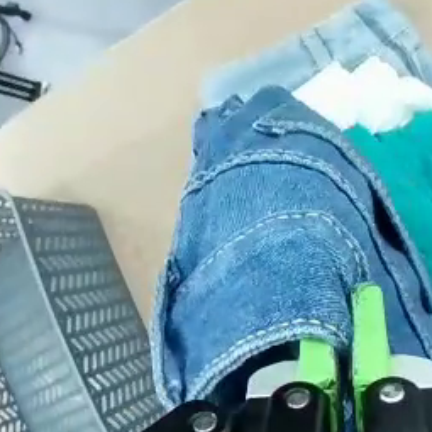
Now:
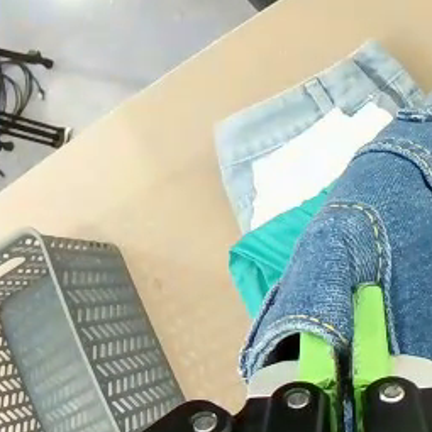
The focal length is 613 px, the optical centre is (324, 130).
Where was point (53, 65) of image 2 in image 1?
[31, 17]
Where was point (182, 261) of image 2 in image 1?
[163, 225]
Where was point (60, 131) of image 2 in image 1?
[36, 85]
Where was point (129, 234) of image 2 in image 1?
[107, 195]
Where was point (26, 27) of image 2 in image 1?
out of view
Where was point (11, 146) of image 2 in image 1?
out of view
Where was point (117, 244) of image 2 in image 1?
[94, 206]
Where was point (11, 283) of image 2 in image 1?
out of view
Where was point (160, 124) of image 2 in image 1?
[141, 77]
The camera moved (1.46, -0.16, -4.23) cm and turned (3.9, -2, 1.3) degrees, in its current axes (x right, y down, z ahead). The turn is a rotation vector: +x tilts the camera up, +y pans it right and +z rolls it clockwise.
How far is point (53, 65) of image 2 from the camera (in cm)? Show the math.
Same point in image 1: (31, 17)
Lens distortion: too large to triangulate
Estimated depth ≈ 180.7 cm
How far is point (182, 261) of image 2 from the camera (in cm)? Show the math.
Same point in image 1: (163, 225)
Lens distortion: too large to triangulate
Estimated depth ≈ 58.8 cm
